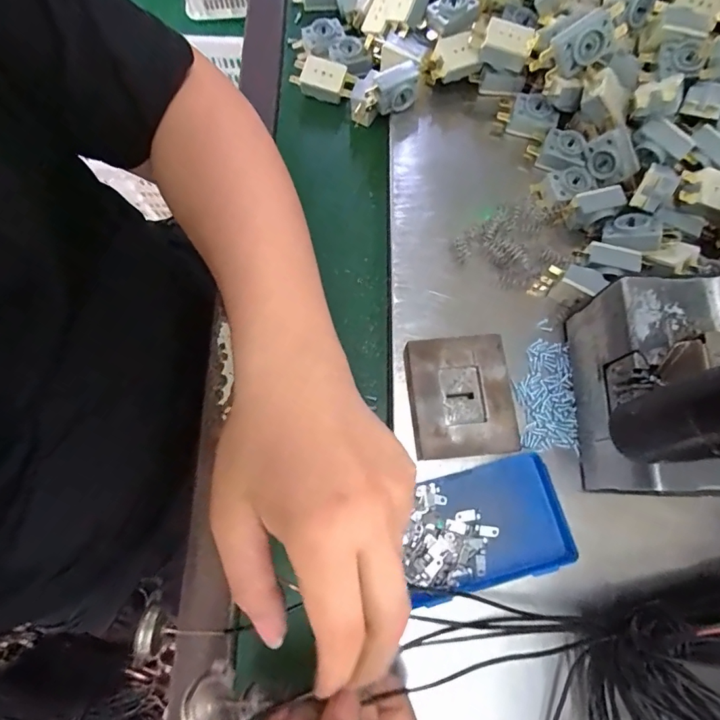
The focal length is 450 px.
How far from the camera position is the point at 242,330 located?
0.23 meters

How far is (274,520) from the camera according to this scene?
0.18 meters

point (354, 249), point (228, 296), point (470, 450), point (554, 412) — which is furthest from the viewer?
point (354, 249)

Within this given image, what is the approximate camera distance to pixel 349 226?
1.256 feet

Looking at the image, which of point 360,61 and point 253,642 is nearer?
point 253,642

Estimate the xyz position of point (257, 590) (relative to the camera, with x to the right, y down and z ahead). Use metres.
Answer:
(-0.044, 0.100, 0.194)

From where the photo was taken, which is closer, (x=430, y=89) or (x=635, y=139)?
(x=635, y=139)

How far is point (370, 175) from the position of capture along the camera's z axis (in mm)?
390

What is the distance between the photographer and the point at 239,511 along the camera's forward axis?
0.19 meters

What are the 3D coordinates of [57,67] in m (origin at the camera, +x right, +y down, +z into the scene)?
(-0.159, -0.154, 0.236)

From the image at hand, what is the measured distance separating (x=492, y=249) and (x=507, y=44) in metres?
0.16

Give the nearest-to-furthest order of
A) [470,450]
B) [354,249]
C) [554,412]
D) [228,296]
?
[228,296], [470,450], [554,412], [354,249]

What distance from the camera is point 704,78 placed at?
0.32 metres

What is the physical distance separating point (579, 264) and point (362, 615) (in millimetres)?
274

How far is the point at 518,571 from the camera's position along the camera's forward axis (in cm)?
28.2

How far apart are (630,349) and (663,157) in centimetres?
17.4

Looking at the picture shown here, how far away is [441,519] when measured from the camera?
290 mm

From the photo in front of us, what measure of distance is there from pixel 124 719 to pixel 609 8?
1008 millimetres

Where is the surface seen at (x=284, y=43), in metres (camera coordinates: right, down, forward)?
(-0.073, -0.309, 0.438)

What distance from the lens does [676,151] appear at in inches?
12.76

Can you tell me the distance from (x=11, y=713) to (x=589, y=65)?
106.2cm

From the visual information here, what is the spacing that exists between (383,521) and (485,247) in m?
0.23

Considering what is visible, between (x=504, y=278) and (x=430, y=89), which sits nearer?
(x=504, y=278)
